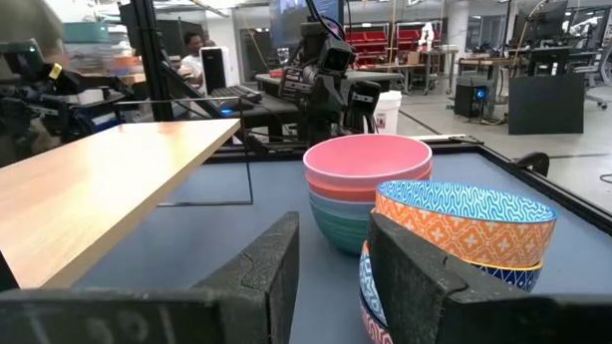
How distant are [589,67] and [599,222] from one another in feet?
15.965

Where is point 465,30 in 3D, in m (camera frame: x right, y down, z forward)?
(2.165, -1.916, 4.353)

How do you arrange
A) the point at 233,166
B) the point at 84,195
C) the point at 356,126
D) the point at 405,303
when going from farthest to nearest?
the point at 233,166, the point at 356,126, the point at 84,195, the point at 405,303

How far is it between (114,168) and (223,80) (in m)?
1.227

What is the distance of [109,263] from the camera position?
39.6cm

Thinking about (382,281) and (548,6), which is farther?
(548,6)

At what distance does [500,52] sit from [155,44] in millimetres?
4714

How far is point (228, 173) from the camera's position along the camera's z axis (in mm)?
677

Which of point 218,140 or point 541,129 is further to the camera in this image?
point 541,129

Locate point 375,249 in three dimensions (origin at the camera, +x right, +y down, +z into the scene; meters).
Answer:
(0.021, 0.024, 0.100)

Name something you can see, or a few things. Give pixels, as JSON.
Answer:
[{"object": "person", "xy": [190, 50]}]

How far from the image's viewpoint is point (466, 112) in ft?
14.152

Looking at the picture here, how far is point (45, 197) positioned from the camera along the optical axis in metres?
0.250

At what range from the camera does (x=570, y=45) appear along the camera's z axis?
12.466ft

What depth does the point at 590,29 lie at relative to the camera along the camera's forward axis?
12.588 ft

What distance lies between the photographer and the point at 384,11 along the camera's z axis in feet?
14.136

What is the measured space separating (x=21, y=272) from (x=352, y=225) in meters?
0.271

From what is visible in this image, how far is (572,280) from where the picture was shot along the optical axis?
331 mm
